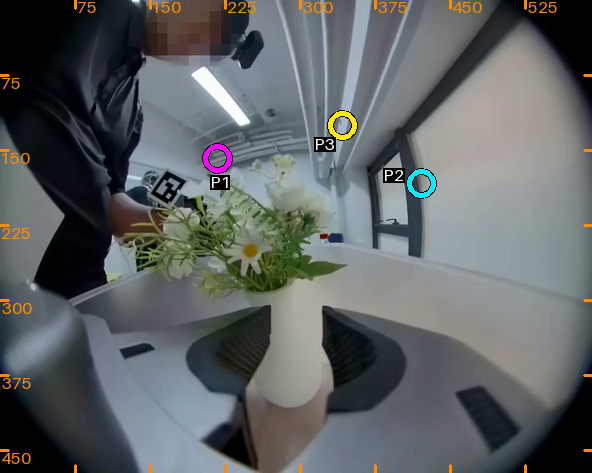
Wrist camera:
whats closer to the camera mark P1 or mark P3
Mark P3
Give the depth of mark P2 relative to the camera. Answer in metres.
Around 0.82 meters
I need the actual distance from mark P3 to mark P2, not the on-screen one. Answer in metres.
Around 0.93 meters
